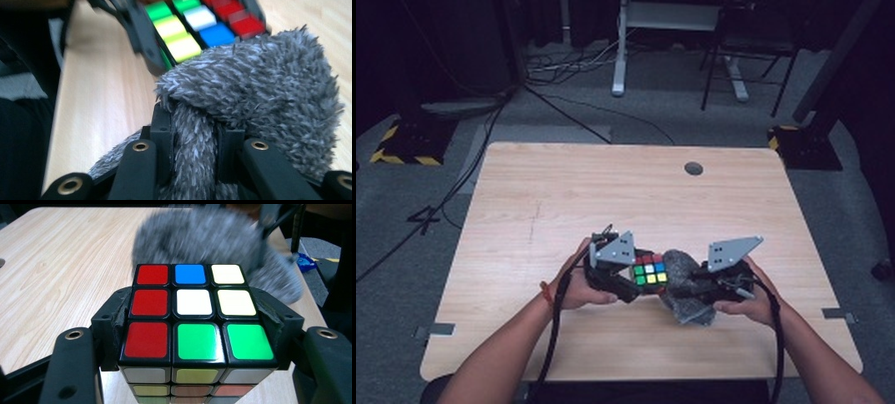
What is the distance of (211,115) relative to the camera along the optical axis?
0.249ft

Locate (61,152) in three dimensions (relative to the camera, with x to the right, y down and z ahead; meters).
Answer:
(-0.119, 0.055, 0.194)

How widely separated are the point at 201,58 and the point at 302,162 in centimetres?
5.8

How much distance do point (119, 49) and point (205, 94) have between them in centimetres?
24.7

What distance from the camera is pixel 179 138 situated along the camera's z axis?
0.252ft

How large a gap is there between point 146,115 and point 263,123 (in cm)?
15.6

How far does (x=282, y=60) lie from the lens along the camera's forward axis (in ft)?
0.248

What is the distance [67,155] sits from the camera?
7.56 inches

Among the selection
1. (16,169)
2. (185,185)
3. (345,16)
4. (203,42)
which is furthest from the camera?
(345,16)

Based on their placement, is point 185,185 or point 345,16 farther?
point 345,16

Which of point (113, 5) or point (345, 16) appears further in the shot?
point (345, 16)

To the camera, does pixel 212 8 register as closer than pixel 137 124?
Yes

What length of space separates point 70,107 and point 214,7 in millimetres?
198

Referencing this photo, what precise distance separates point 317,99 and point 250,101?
27mm

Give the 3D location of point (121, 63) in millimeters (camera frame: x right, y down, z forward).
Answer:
(-78, -51, 270)

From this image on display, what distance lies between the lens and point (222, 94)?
0.073m

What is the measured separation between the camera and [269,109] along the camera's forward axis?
2.99 inches

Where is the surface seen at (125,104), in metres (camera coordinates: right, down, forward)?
(-0.061, 0.005, 0.228)

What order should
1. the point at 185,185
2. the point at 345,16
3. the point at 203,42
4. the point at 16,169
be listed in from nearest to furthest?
1. the point at 185,185
2. the point at 203,42
3. the point at 16,169
4. the point at 345,16

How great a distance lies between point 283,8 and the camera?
33.7 centimetres

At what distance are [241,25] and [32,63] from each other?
43.7 cm

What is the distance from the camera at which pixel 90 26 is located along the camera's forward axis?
0.329m

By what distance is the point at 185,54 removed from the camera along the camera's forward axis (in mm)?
95
